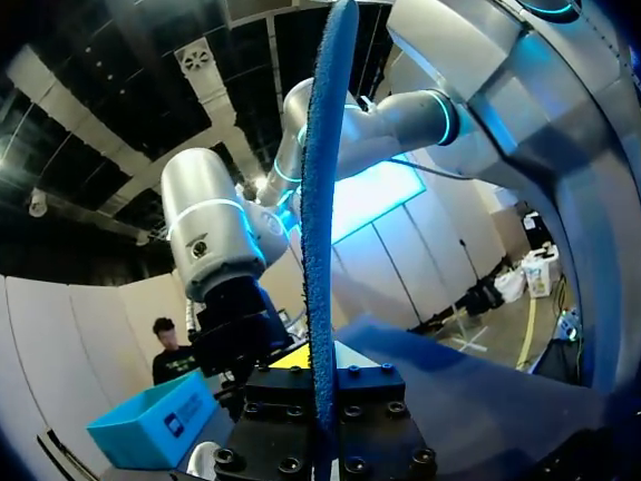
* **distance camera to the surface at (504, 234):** 2285 millimetres
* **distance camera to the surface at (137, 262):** 4727 millimetres
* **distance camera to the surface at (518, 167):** 311 millimetres
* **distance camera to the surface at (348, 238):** 2254 millimetres
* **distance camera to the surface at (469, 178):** 433 millimetres
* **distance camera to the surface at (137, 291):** 2127 millimetres
